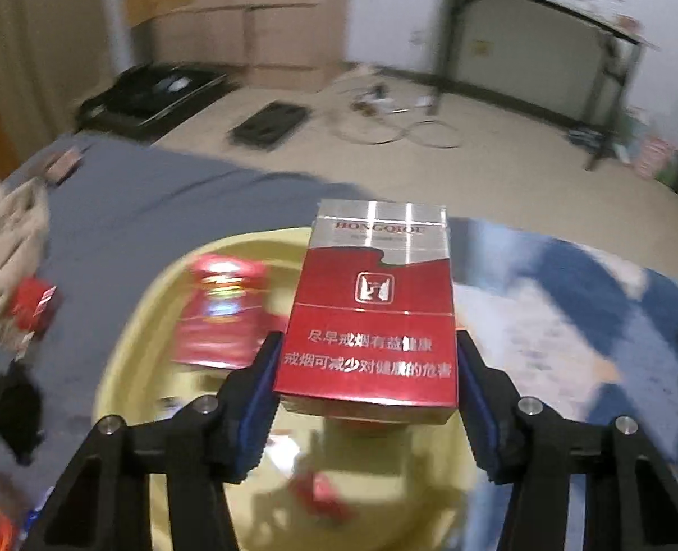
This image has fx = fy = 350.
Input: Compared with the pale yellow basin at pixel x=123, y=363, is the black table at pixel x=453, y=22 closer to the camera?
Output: no
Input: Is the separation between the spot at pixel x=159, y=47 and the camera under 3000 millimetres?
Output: yes
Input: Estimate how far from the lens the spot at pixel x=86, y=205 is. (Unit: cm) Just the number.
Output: 33.7
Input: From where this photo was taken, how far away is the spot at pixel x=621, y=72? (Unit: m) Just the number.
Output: 0.995
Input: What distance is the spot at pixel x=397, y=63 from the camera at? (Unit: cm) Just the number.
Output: 162.8
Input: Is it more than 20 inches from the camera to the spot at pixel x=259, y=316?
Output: no
